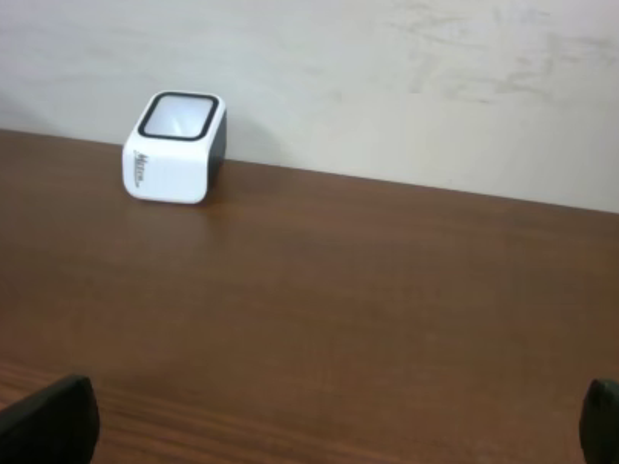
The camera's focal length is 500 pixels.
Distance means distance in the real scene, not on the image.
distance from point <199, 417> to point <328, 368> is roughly 91 mm
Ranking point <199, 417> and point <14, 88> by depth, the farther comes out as point <14, 88>.
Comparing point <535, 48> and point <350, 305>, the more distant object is point <535, 48>.
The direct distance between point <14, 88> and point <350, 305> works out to 569 mm.
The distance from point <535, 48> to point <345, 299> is 353 mm.
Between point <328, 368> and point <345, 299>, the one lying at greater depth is point <345, 299>.
